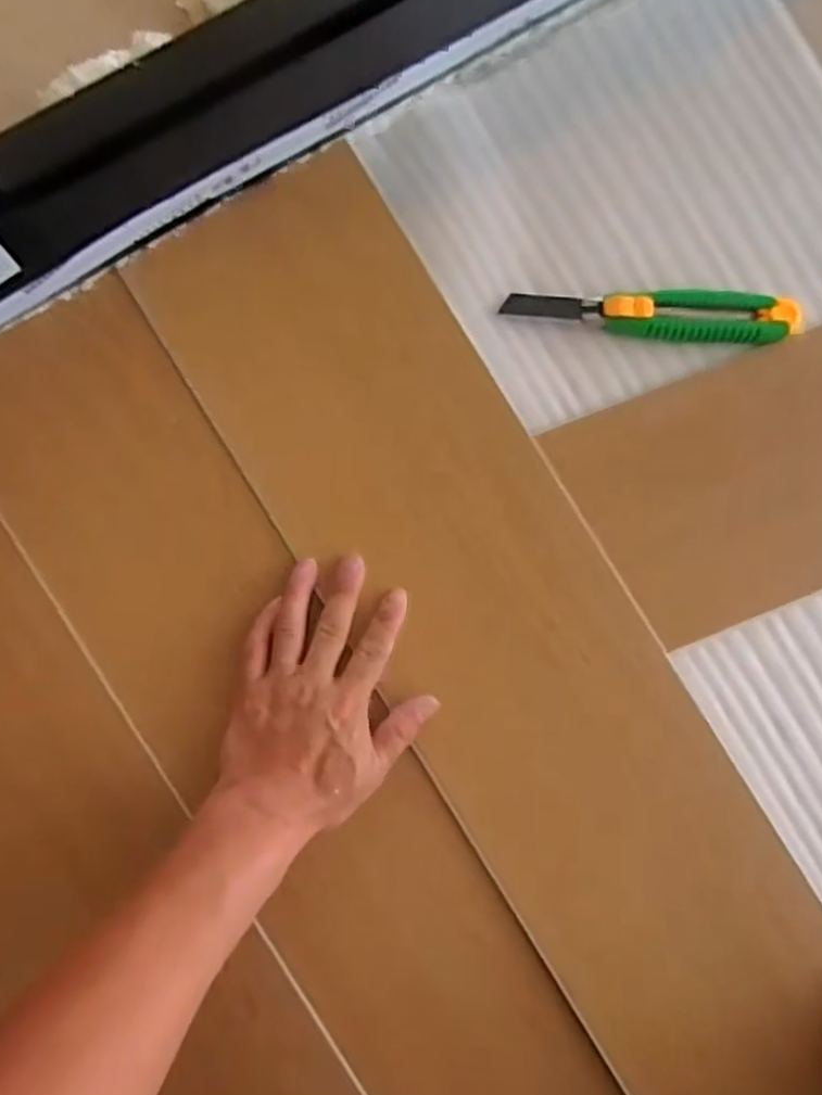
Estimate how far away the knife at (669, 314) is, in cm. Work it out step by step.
Opposite edges: (501, 316), (803, 316)
Real size parallel to the image plane ~ 21.3 cm
Size in pixels = 803 - 501 = 302 px
Focal length ~ 740 px
Distance = focal length * real size / size in pixels = 740 * 21.3 / 302 = 52.2 cm
